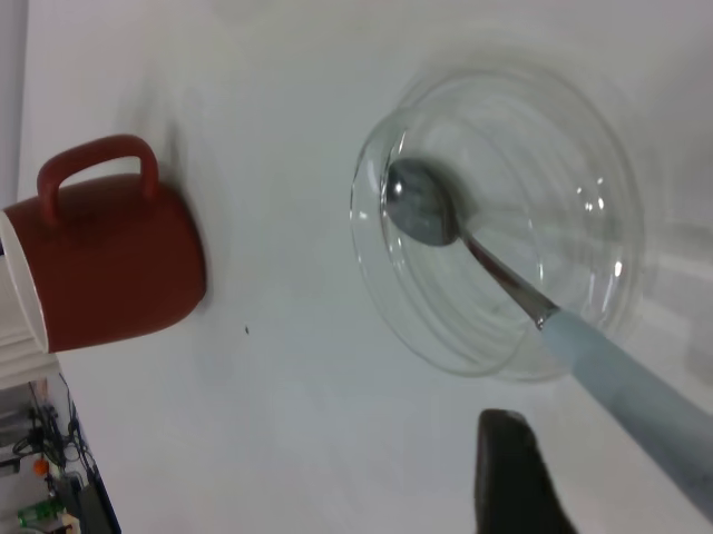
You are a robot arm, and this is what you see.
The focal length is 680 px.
Looking at this photo, what's the depth of the point at (75, 234)?
Answer:
Around 0.341 m.
0.1 m: is the point at (502, 184) farther than that from the camera? True or false?
Answer:
True.
The point at (428, 376) is how far from the camera?
Answer:
Around 0.236 m.
How far are the point at (428, 376) and the point at (75, 234) from each other?
Answer:
Around 0.203 m.
Depth estimate for the point at (154, 209), please.
Answer:
Around 0.363 m.
What's the z-distance of the point at (462, 513) from the camera?
Answer:
Around 0.242 m.
What depth does the camera see the point at (498, 51) at?
Answer:
Around 0.172 m.
